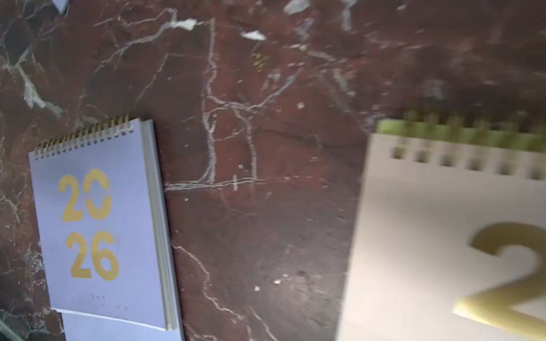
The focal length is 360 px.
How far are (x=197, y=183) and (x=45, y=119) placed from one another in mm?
189

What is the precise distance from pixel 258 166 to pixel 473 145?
10.9 cm

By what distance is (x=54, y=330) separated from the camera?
13.03 inches

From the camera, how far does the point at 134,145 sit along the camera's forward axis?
0.240 m

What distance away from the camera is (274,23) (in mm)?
199

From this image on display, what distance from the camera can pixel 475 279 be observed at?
0.447 feet

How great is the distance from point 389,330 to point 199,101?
15.9 cm

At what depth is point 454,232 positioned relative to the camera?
138 mm

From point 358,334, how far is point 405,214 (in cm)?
5.3

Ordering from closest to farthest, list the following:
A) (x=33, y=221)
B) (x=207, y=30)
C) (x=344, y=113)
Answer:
(x=344, y=113) → (x=207, y=30) → (x=33, y=221)

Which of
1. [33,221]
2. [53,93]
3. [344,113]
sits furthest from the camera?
[33,221]

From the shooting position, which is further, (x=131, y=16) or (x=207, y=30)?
(x=131, y=16)

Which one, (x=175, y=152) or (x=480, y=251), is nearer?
(x=480, y=251)

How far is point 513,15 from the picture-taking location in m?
0.152

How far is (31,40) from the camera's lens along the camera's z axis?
0.317m

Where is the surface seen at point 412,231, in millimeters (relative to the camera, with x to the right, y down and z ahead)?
(53, 22, 144)

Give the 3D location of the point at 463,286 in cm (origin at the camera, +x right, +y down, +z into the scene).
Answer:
(6.8, 4.0, 13.8)

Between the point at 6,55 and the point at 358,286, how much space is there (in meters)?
0.388

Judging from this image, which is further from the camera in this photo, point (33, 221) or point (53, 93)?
point (33, 221)

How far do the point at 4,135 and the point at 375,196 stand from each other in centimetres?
38.7

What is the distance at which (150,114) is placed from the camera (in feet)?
0.819

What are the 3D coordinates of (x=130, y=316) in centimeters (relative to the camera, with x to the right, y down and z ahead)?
(-10.8, 10.2, 25.6)

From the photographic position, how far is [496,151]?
13.1 cm
